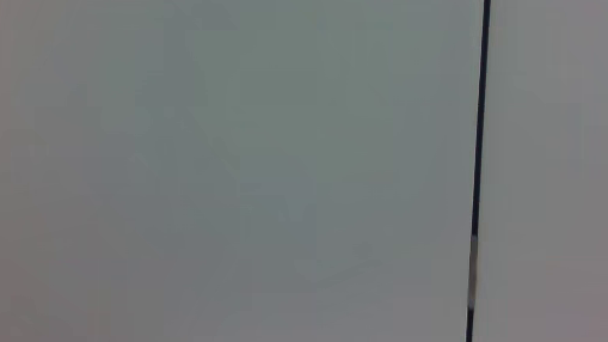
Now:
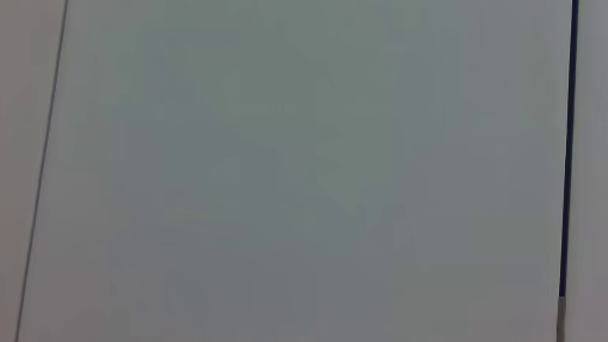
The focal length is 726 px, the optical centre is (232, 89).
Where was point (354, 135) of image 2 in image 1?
[275, 83]
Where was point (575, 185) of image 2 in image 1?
[487, 127]
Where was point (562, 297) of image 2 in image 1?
[474, 236]
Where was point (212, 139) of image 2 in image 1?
[132, 90]
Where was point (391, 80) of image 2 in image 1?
[311, 27]
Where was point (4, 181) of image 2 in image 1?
out of view
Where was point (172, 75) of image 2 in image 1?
[91, 25]
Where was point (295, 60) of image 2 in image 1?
[216, 8]
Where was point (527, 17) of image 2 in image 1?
out of view
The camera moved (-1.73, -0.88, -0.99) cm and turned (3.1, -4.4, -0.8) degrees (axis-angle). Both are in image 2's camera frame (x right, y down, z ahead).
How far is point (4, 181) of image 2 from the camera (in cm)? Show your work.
In image 1: out of view, so can't triangulate
Depth by eye ≈ 63.2 cm
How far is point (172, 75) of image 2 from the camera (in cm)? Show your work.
In image 1: (91, 25)
Lens distortion: small
With the camera's turn undone = (91, 25) rotated by (-3.1, 4.4, 0.8) degrees = (149, 63)
Shift in x = 149 − 172 = -23 px
Pixels from centre = 149 − 232 = -83 px
Depth = (focal length × move right − pixels from centre × move ahead) ÷ shift = (726 × (-1.73) − (-83) × (-0.99)) ÷ (-23) = (-1255.98 − 82.17) ÷ (-23) = -1338.15 ÷ (-23) = 58.2 cm
